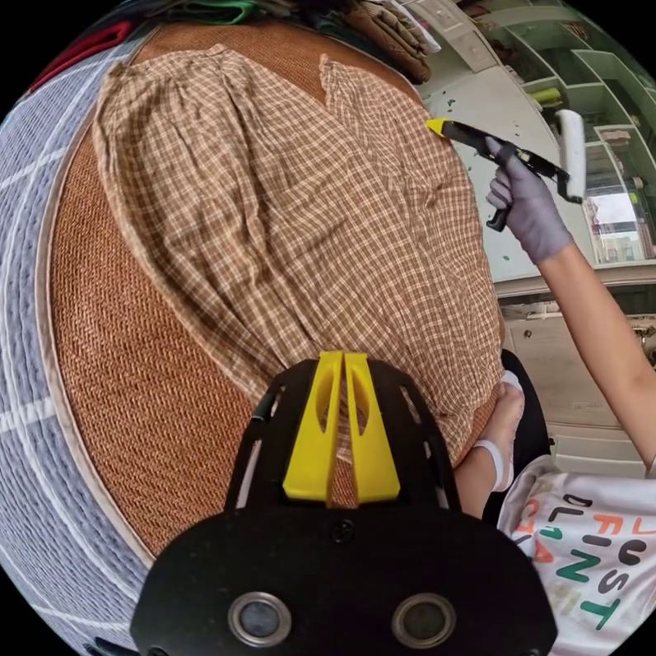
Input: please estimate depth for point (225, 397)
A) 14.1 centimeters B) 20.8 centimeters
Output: B) 20.8 centimeters
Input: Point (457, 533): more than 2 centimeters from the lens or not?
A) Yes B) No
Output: A) Yes
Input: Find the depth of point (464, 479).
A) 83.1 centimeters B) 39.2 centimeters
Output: B) 39.2 centimeters
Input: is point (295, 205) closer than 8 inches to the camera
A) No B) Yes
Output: A) No
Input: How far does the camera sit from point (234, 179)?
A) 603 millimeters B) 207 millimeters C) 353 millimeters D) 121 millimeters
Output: B) 207 millimeters
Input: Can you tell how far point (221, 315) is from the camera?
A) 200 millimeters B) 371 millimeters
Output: A) 200 millimeters
